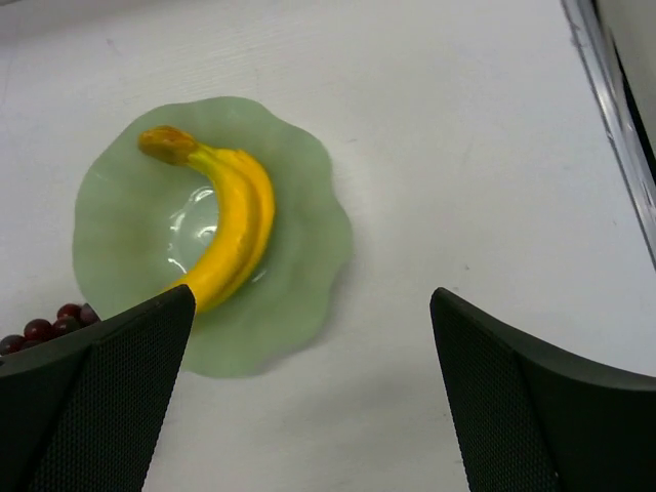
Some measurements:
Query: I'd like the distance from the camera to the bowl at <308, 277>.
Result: 0.341 metres
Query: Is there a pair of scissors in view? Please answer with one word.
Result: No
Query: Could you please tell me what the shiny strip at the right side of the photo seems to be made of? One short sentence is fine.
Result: It seems to be made of metal.
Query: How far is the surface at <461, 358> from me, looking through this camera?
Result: 0.116 metres
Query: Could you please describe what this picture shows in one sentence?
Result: Yellow bananas rest in a pale green bowl with a wavy rim on a white surface, with some dark red grapes beside it and two dark gripper fingers in the foreground.
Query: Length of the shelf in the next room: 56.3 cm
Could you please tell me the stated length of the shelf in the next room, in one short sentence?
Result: The shelf in the next room is 56.3 cm long.
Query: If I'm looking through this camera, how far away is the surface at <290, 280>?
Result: 0.360 metres
